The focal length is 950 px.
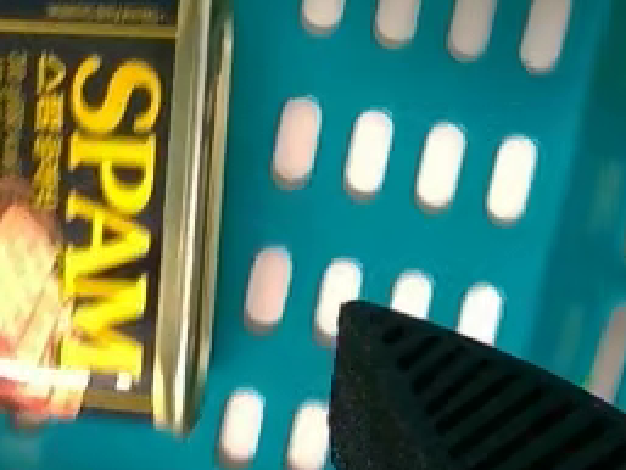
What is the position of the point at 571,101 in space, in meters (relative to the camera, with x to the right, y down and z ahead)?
(0.062, -0.032, 0.251)

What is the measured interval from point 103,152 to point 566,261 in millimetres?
120

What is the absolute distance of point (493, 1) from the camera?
0.25m

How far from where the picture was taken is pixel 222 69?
0.22 metres

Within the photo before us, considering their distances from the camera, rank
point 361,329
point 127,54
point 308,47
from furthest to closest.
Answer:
point 308,47
point 127,54
point 361,329

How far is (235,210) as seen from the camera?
0.804 ft

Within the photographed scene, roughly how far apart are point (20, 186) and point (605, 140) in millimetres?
139

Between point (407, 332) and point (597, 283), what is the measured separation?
0.429 feet

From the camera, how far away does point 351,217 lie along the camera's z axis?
0.814 ft

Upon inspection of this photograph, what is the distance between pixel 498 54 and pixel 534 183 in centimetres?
3.3

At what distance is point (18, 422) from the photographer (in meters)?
0.24

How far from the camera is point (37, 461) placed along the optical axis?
0.24 metres

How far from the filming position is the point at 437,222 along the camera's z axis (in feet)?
0.82

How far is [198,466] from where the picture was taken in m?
0.25

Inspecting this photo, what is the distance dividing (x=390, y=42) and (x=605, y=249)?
0.07 metres

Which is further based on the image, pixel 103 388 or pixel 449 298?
pixel 449 298

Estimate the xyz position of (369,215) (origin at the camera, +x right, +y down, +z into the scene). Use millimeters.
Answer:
(13, -5, 248)

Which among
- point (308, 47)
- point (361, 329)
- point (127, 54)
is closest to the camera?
point (361, 329)

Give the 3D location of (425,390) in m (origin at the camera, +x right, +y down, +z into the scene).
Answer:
(0.013, 0.018, 0.114)

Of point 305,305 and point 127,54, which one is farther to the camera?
point 305,305

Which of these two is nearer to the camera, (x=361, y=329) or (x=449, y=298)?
(x=361, y=329)

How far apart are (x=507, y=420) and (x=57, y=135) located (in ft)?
0.42

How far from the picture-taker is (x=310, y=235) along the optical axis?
24.7 centimetres
